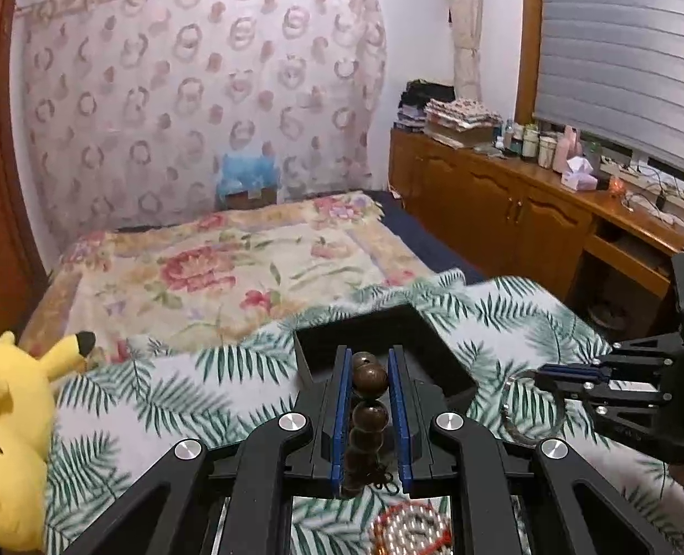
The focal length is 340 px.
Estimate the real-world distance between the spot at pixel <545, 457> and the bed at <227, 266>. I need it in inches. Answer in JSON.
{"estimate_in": 43.2}
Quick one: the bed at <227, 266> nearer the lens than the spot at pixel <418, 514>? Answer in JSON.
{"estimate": false}
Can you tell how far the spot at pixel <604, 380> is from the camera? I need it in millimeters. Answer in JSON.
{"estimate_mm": 187}
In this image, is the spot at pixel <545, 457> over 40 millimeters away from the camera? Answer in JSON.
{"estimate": true}
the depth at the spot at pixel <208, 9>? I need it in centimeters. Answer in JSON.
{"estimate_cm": 135.8}
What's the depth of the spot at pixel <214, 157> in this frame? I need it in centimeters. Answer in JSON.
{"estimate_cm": 185.4}
